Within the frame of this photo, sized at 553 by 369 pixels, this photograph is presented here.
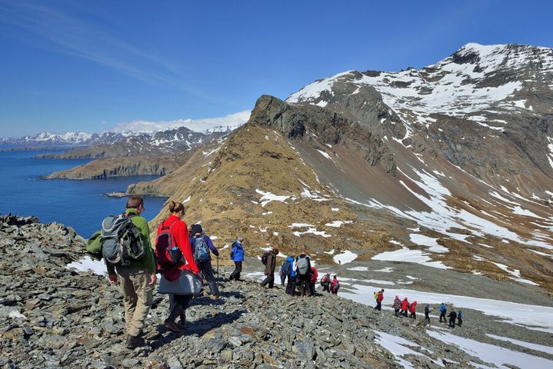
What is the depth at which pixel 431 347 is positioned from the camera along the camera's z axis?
17.4m

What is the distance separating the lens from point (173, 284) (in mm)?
9062

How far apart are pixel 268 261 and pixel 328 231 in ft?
137

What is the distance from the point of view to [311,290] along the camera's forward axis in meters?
20.6

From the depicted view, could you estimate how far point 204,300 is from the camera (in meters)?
14.0

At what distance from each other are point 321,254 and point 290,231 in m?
6.45

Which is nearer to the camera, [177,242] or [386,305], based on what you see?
[177,242]

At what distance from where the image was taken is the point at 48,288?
11.8 metres

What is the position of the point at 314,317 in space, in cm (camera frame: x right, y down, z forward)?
(147, 522, 1367)

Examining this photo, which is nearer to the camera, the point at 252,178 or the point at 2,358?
the point at 2,358

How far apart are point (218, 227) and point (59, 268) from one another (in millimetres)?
41332

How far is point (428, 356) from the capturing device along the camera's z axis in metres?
15.3

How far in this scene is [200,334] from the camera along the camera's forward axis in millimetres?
9609

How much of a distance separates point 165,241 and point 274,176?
6876 centimetres

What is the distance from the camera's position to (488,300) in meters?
41.8

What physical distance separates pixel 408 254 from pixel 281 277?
3859 centimetres

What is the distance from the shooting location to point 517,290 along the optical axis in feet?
158

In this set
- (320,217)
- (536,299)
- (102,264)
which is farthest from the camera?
(320,217)

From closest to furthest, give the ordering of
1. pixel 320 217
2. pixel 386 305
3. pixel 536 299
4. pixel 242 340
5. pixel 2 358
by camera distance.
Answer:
1. pixel 2 358
2. pixel 242 340
3. pixel 386 305
4. pixel 536 299
5. pixel 320 217

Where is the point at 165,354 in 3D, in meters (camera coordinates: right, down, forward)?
(-2.66, 4.07, 8.39)

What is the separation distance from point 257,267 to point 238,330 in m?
32.3

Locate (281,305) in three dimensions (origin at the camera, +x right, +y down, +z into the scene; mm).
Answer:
(198, 5189, 14977)

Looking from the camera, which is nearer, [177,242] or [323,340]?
[177,242]
